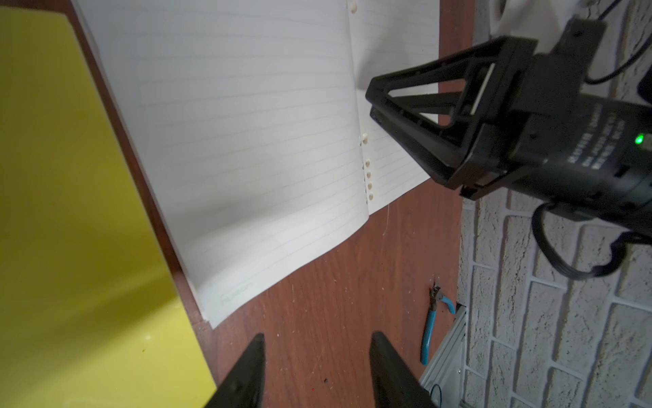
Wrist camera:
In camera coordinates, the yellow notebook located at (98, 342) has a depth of 9.3 cm.
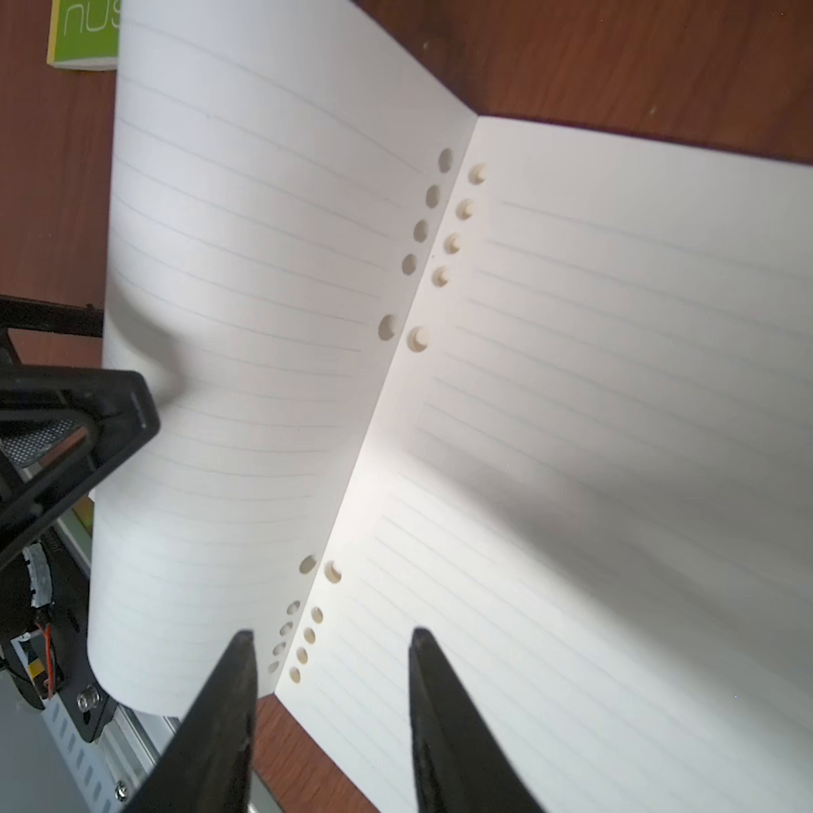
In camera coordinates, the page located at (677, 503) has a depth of 11.1 cm.
